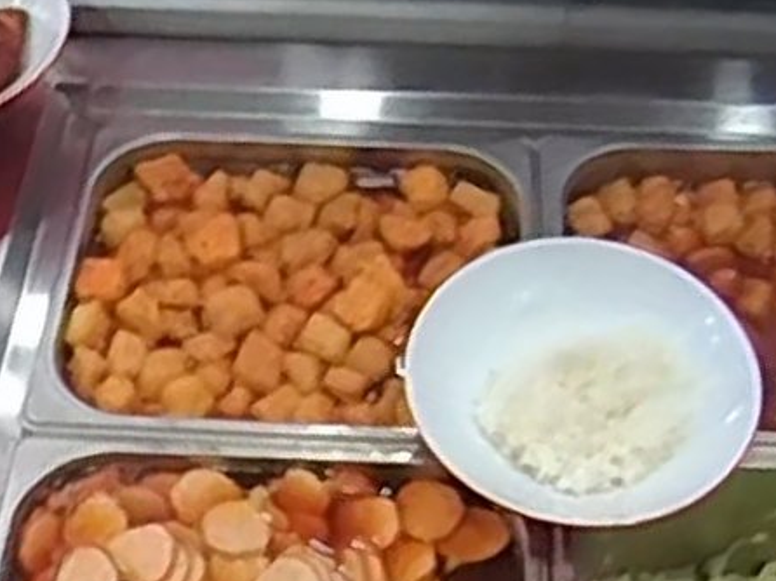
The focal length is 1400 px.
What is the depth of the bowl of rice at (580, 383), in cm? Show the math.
Edge pixels: (401, 380), (762, 380)
Actual size ≈ 21.0 cm
Size in the image = 762 − 401 = 361 px
Depth = focal length × actual size ÷ size in the image = 1400 × 21.0 ÷ 361 = 81.4 cm
